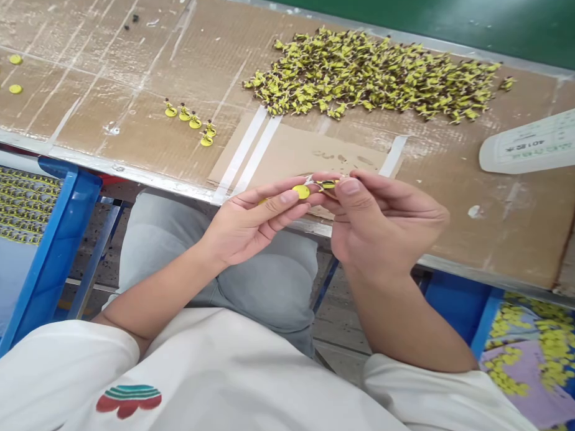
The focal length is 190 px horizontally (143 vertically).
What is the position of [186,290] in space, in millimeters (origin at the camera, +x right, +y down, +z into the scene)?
(-114, 119, 206)

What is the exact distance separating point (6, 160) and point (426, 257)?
36.32 inches

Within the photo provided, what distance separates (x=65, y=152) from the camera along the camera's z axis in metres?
0.19

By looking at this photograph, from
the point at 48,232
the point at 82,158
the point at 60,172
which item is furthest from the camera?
the point at 60,172

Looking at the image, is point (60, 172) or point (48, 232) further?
point (60, 172)

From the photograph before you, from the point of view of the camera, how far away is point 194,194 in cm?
25.3

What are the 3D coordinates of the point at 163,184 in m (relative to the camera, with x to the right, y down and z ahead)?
(-0.171, -0.060, 0.238)

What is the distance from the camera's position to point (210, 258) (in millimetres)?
194

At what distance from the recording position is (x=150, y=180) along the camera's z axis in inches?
9.12

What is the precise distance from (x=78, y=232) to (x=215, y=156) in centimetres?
44.4

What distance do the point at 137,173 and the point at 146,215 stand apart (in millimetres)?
115

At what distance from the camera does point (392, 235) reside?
188 mm

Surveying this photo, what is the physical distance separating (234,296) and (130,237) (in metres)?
0.25

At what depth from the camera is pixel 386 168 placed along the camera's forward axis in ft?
1.15

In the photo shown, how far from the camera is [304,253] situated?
37.0 centimetres

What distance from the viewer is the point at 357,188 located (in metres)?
0.17

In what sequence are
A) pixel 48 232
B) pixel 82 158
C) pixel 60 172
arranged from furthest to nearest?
pixel 60 172 > pixel 48 232 > pixel 82 158

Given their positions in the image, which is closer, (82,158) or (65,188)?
(82,158)

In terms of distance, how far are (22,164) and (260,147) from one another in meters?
0.62

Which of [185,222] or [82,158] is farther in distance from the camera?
[185,222]

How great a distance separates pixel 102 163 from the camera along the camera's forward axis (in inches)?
8.19

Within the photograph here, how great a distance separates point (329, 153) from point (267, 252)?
22.2cm

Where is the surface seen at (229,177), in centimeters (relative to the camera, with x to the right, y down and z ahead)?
(-8.0, -7.1, 26.9)
